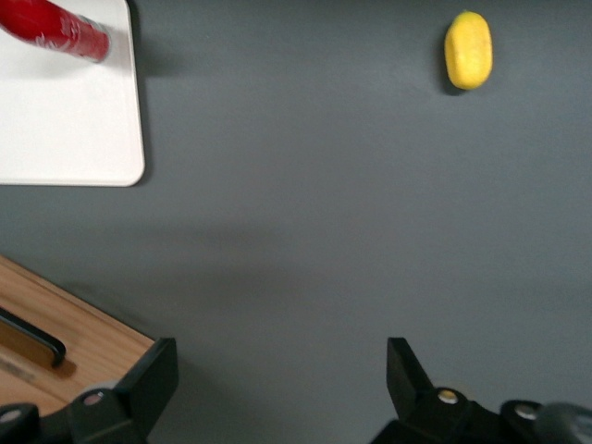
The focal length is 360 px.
Q1. Is the camera more than 200mm away from the point at [561, 70]? Return a boolean.
A1. True

Q2. Is the camera more than 1000mm away from the point at [322, 296]? Return a boolean.
A2. False

Q3. Is the camera more than 860mm away from the point at [544, 343]? Return a boolean.
A3. False

Q4. Is the camera more than 800mm away from the point at [543, 325]? Return a boolean.
A4. False

Q5. Is the camera more than 1000mm away from the point at [23, 269]? Return a boolean.
A5. False

Q6. Is the camera more than 200mm away from the point at [106, 55]? Return a boolean.
A6. True

Q7. Camera-to-point at [22, 161] range in mm? Roughly is fine. Answer in a sentence.
A7. Seen from the camera, the point at [22, 161] lies at a depth of 529mm.

Q8. Using depth, how far is the point at [322, 296] from the point at [23, 269] in mm? Roughly is fine. Answer in a sentence.
A8. Taking depth into account, the point at [322, 296] and the point at [23, 269] are 483mm apart.

